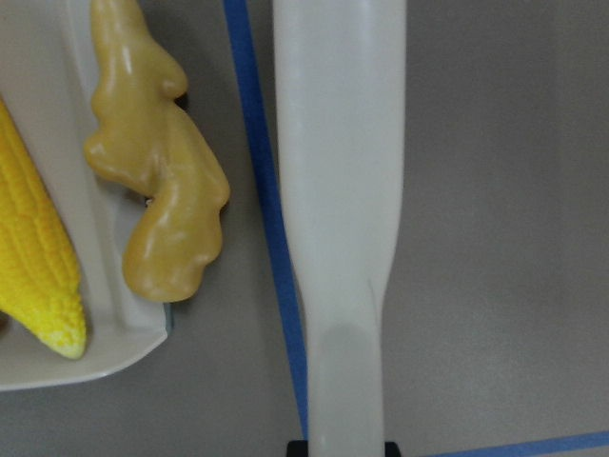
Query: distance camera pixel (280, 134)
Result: roughly 4.7 inches
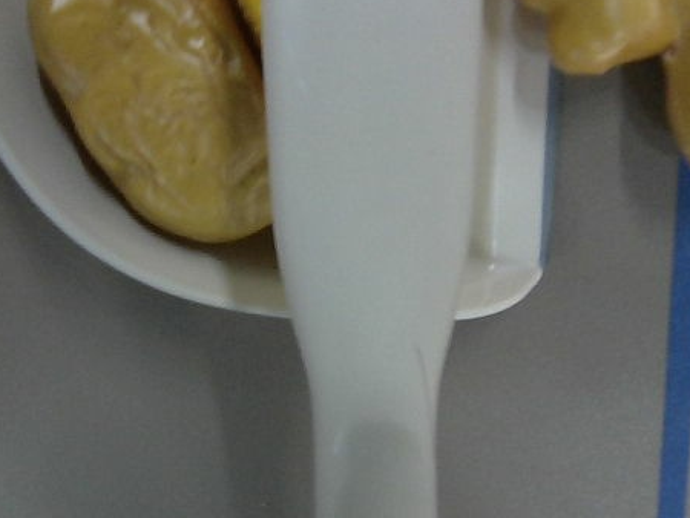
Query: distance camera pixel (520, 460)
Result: roughly 10.7 inches
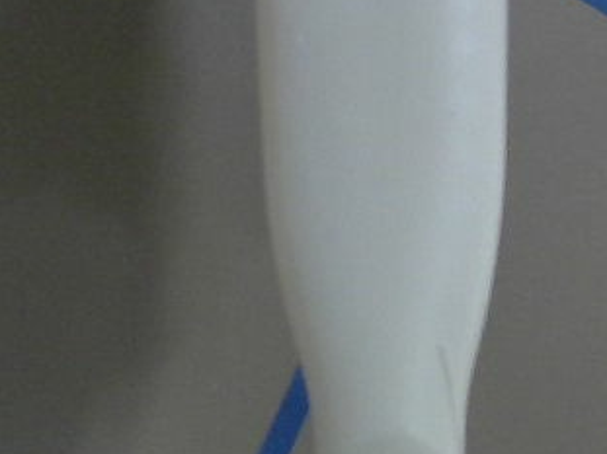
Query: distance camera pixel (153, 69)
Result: roughly 10.6 inches
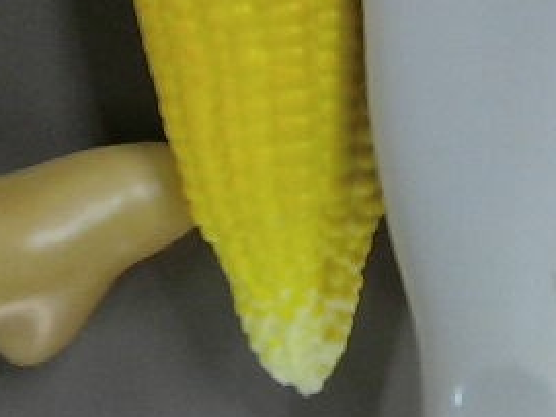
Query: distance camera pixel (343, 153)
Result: roughly 5.7 inches
